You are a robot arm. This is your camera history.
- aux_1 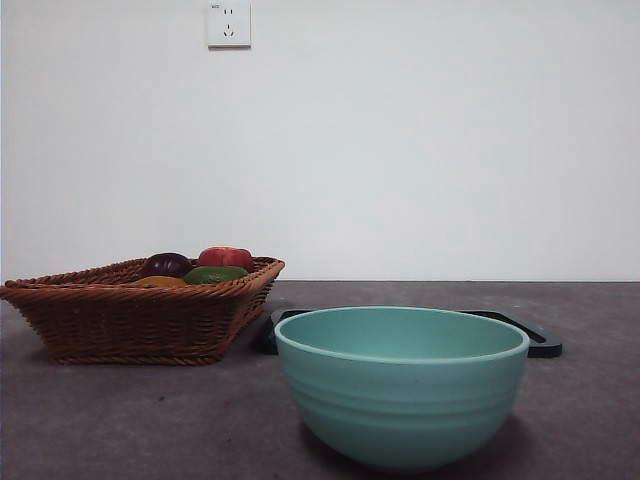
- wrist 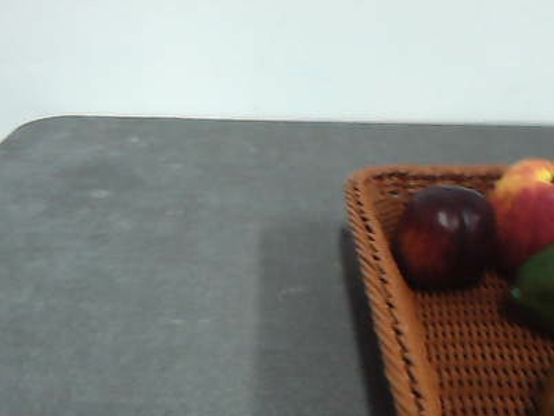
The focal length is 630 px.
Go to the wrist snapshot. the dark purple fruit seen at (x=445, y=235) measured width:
6 cm
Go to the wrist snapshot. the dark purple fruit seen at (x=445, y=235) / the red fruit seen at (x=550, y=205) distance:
6 cm
